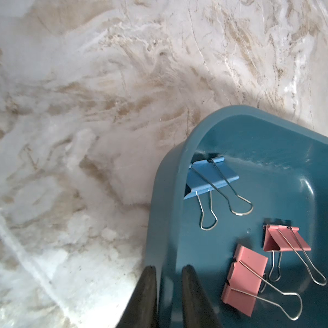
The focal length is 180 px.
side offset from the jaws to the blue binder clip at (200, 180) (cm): right by 2.4
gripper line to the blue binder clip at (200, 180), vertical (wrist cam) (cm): up by 1.3
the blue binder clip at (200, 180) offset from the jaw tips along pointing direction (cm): 6.6
